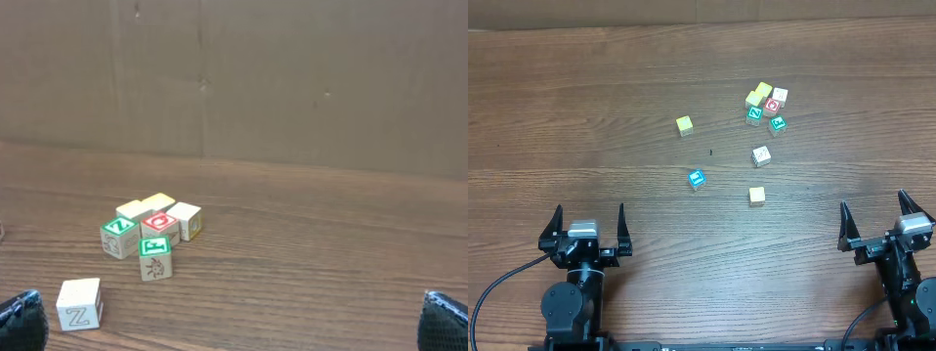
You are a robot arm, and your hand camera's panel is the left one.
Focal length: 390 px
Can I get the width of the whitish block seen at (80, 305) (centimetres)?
about 3.4 cm

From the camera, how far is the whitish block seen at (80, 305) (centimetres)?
about 31.2 cm

